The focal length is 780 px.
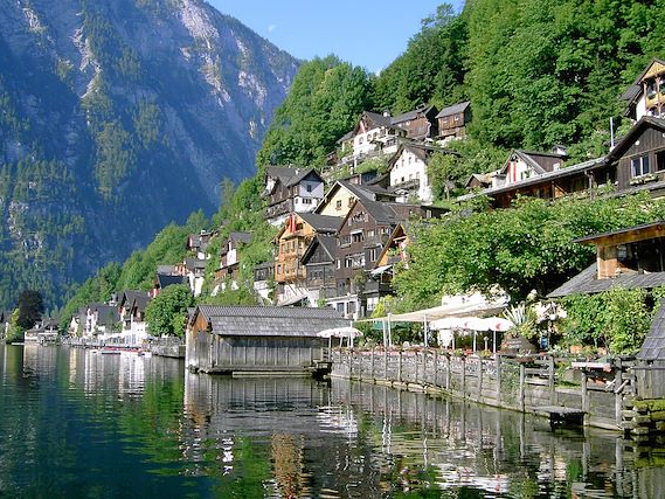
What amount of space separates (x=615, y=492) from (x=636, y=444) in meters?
6.32

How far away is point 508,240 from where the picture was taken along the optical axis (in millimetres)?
40455

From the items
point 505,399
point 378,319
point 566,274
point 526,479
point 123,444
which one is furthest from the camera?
point 378,319

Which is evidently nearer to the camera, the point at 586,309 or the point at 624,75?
the point at 586,309

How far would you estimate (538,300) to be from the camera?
41.7m

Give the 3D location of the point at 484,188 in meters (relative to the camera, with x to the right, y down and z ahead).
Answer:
(15.49, -6.19, 79.27)

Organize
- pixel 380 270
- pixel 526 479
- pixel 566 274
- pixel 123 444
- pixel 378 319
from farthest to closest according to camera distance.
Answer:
pixel 380 270 → pixel 378 319 → pixel 566 274 → pixel 123 444 → pixel 526 479

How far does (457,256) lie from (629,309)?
1244 centimetres

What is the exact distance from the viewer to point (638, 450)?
74.4 ft

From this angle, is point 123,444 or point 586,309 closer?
point 123,444

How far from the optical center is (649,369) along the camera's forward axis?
2429cm

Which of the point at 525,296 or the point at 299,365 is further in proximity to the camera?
the point at 299,365

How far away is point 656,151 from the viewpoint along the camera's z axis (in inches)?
1947

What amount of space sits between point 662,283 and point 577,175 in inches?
1221

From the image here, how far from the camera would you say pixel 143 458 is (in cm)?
2247

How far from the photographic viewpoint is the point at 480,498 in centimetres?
1733

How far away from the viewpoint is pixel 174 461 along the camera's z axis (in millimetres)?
21992

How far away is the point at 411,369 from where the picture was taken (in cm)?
4565

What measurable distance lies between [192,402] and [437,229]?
21412 millimetres

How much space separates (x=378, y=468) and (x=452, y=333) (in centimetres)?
3209

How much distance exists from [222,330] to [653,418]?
130 feet

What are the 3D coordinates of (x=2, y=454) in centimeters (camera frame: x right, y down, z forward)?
(-994, 617, 2337)

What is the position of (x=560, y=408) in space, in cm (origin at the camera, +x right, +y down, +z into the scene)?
(807, 563, 2756)
